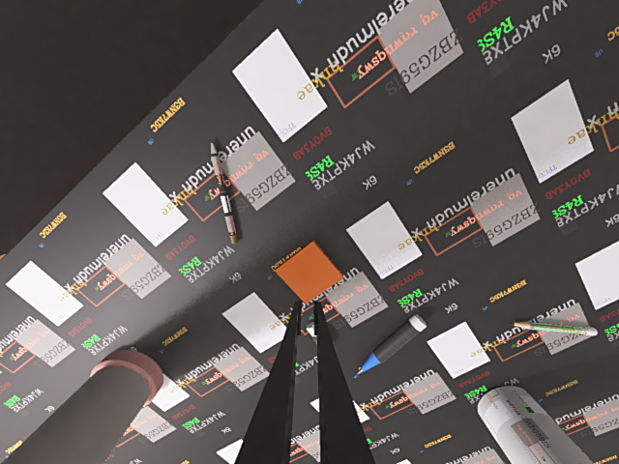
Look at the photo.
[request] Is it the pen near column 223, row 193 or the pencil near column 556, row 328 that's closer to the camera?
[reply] the pen
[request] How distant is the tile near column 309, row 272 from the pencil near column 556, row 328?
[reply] 12.6 in
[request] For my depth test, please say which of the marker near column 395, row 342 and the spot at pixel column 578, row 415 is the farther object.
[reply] the spot at pixel column 578, row 415
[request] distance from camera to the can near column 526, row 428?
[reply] 10.7 in
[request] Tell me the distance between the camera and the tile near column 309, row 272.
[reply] 10.5 in
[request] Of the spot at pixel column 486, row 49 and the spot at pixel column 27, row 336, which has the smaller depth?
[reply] the spot at pixel column 486, row 49
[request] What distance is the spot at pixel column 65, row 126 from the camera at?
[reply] 20.6 in
